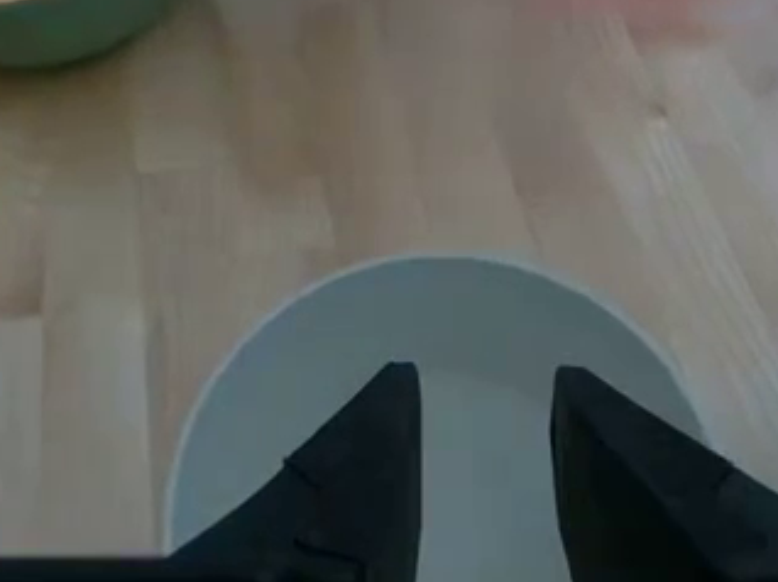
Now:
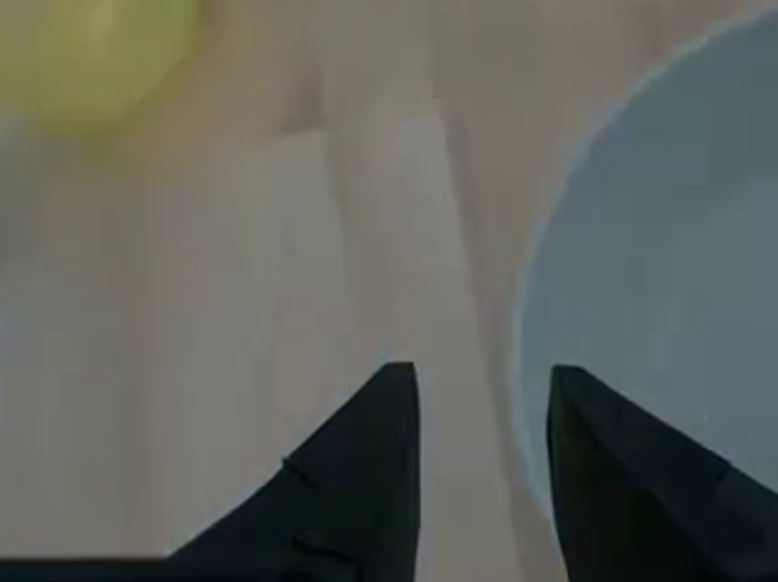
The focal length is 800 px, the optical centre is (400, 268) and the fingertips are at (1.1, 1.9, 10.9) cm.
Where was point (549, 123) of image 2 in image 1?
[230, 331]
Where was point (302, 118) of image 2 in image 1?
[17, 306]
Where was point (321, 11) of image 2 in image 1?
[52, 221]
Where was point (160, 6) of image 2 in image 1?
out of view
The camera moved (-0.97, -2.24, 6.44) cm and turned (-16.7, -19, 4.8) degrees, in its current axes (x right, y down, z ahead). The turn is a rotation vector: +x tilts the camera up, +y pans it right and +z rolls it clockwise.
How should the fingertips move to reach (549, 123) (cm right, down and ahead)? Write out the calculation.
Same point in image 1: (230, 331)
Lens distortion: small
Corrected for the turn = (230, 331) rotated by (16.7, 19, -4.8) degrees = (495, 97)
Disparity in x = 495 - 549 = -54 px
Pixels from centre = 495 - 400 = 95 px
Depth = (focal length × move right - pixels from centre × move ahead) / disparity = (800 × (-0.97) - 95 × 6.44) / (-54) = (-776 - 611.8) / (-54) = -1387.8 / (-54) = 25.7 cm
Right of the camera = (x - centre x) × depth / focal length = (549 - 400) × 25.7 / 800 = 4.8 cm
Down from the camera = (y - centre y) × depth / focal length = (123 - 268) × 25.7 / 800 = -4.7 cm
Offset = (right, down, depth) - fingertips = (4.8, -4.7, 25.7) - (1.1, 1.9, 10.9) = (3.7, -6.6, 14.8) cm
Would closing now pinch that exact spot? no
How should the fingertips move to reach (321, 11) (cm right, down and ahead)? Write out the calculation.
Same point in image 1: (52, 221)
Lens distortion: small
Corrected for the turn = (52, 221) rotated by (16.7, 19, -4.8) degrees = (316, 7)
Disparity in x = 316 - 321 = -5 px, too small to triangulate
Depth by eye ≈ 30.9 cm
Right of the camera = (x - centre x) × depth / focal length = (321 - 400) × 30.9 / 800 = -3.1 cm
Down from the camera = (y - centre y) × depth / focal length = (11 - 268) × 30.9 / 800 = -9.9 cm
Offset = (right, down, depth) - fingertips = (-3.1, -9.9, 30.9) - (1.1, 1.9, 10.9) = (-4.2, -11.8, 20.0) cm
Would closing now pinch that exact spot? no
